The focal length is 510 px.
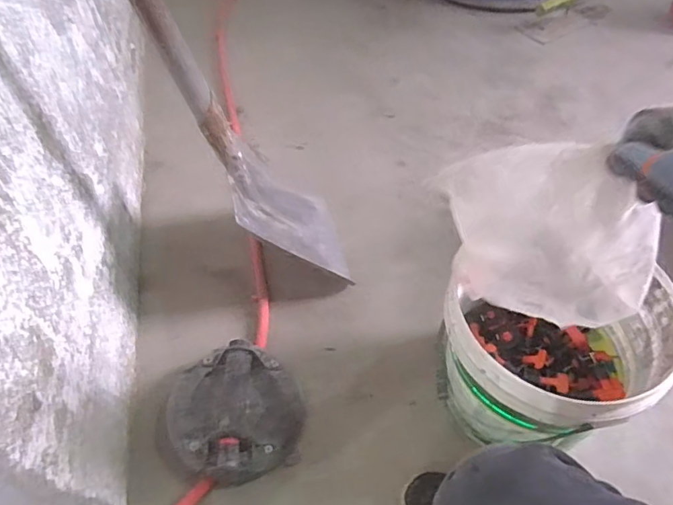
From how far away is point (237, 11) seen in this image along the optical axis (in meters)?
1.36

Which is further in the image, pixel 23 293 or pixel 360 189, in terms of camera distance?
pixel 360 189

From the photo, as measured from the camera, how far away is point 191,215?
3.165ft

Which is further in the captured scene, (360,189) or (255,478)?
(360,189)

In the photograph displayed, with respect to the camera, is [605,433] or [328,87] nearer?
[605,433]

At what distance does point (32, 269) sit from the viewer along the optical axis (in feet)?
1.79

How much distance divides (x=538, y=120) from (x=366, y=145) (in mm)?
375

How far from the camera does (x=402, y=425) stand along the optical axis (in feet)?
2.36

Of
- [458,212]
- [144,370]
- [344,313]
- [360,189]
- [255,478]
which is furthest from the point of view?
[360,189]

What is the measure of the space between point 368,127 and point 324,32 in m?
0.41

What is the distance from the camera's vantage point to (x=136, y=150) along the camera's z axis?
3.406 feet

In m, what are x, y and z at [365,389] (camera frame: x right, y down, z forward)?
(0.043, 0.204, 0.759)

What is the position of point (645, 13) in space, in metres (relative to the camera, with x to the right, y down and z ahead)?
(0.793, -0.615, 1.305)

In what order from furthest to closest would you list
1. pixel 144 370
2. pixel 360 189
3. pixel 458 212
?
pixel 360 189
pixel 144 370
pixel 458 212

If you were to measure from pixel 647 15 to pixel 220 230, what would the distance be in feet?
3.98

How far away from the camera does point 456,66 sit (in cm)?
121.8

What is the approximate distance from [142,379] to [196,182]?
17.55 inches

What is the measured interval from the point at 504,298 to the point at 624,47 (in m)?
1.04

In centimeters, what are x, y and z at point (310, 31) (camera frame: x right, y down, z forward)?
(-6.9, -58.2, 133.5)

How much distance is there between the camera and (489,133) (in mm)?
1062

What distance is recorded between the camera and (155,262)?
0.91 meters

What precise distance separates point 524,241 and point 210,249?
0.63m

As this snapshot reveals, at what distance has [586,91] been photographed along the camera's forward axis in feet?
3.73
